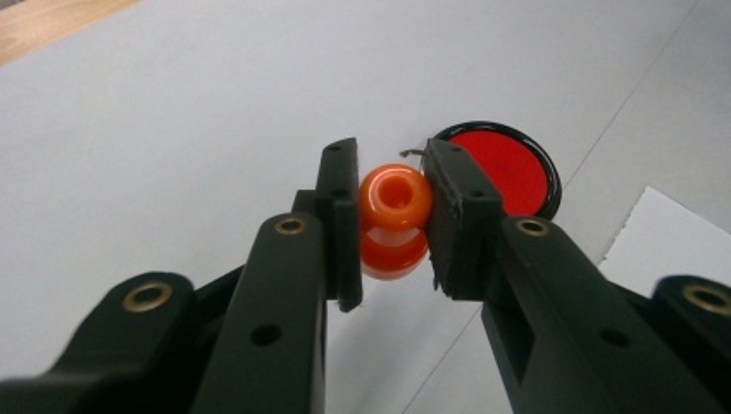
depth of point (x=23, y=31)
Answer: It's about 0.239 m away.
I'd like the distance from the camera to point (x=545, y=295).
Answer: The depth is 0.061 m.
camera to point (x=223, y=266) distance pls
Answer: Depth: 0.161 m.
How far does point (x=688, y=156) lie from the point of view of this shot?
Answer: Maybe 0.208 m.
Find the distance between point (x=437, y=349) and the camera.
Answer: Roughly 0.150 m from the viewpoint.
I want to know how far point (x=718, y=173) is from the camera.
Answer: It's 0.203 m away.
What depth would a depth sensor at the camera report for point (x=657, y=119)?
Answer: The depth is 0.221 m.
